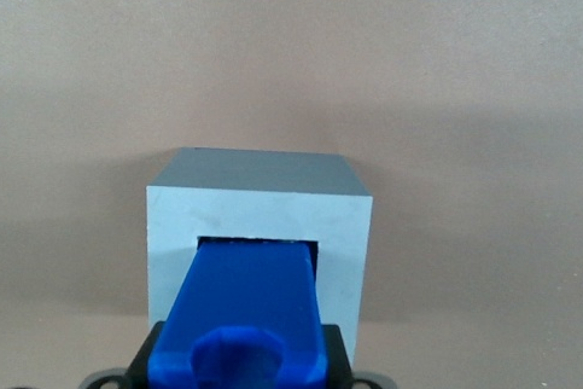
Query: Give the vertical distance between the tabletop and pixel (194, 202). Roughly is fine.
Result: 8 cm
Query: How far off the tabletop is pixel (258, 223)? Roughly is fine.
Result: 8 cm
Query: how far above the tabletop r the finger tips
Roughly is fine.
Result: 12 cm
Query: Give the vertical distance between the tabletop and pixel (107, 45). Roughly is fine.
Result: 0 cm
